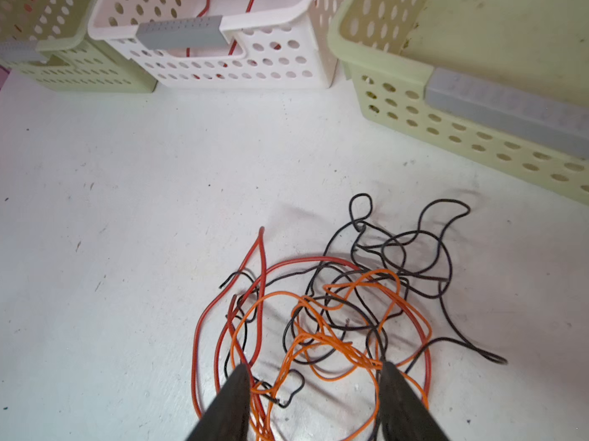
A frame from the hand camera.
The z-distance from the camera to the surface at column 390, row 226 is 20.1 centimeters.
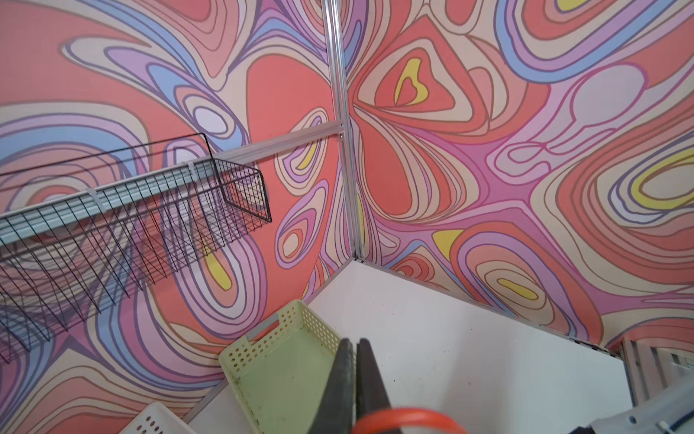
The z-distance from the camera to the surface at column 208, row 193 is 53.0 centimeters.
